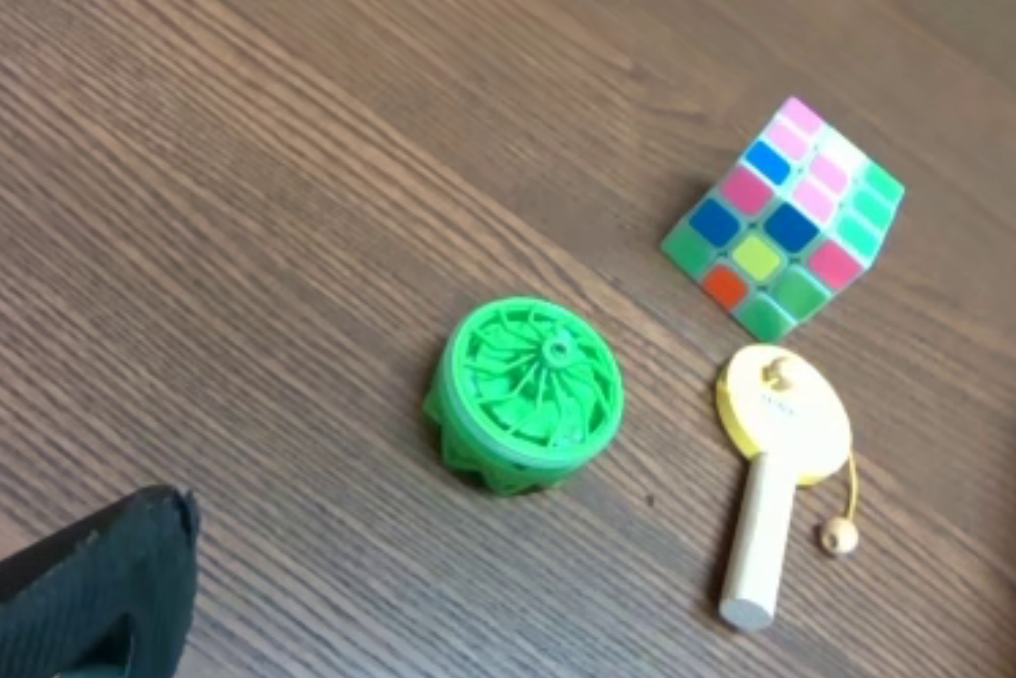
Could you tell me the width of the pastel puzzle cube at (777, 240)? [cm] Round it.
7
